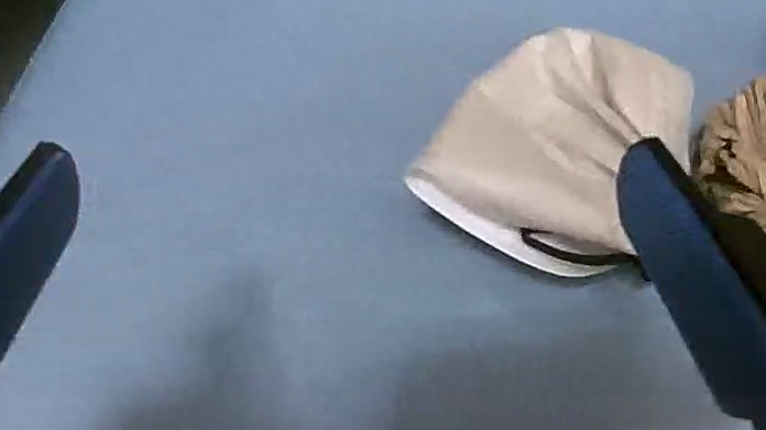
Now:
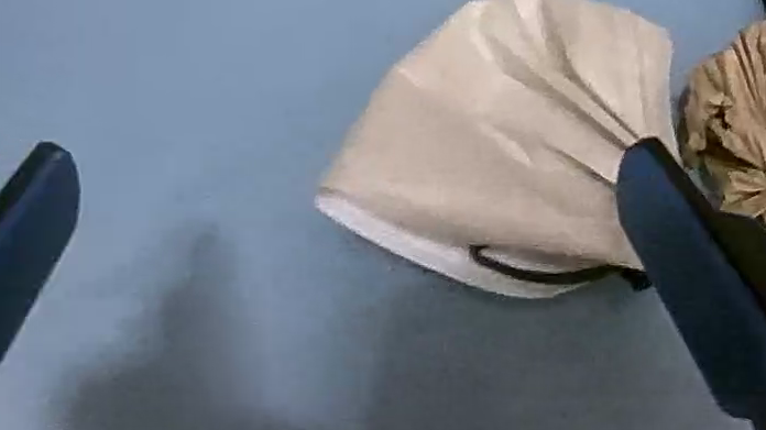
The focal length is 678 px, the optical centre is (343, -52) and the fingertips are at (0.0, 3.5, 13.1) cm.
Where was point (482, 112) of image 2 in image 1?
[537, 124]
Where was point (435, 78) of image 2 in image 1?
[503, 94]
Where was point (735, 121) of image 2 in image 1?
[739, 152]
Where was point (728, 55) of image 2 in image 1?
[738, 99]
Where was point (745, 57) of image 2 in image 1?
[752, 102]
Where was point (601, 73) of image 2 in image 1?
[634, 104]
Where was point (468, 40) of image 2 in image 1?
[531, 66]
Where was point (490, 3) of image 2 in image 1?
[550, 39]
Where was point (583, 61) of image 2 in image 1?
[621, 93]
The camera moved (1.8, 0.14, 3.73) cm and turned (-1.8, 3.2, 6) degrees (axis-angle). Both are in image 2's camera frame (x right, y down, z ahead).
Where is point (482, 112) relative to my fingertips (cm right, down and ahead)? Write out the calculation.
In image 1: (537, 124)
Lens distortion: too large to triangulate
Estimated depth ≈ 14.9 cm
Right of the camera ≈ 3.2 cm
Down from the camera ≈ 3.7 cm
Offset = (right, down, depth) - fingertips = (3.2, 3.7, 14.9) - (0.0, 3.5, 13.1) = (3.2, 0.2, 1.8) cm
Between the fingers? no
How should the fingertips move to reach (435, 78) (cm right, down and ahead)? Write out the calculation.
In image 1: (503, 94)
Lens distortion: too large to triangulate
Estimated depth ≈ 15.4 cm
Right of the camera = (x - centre x) × depth / focal length = (435 - 343) × 15.4 / 678 = 2.1 cm
Down from the camera = (y - centre y) × depth / focal length = (78 - (-52)) × 15.4 / 678 = 3.0 cm
Offset = (right, down, depth) - fingertips = (2.1, 3.0, 15.4) - (0.0, 3.5, 13.1) = (2.1, -0.5, 2.3) cm
Between the fingers? no
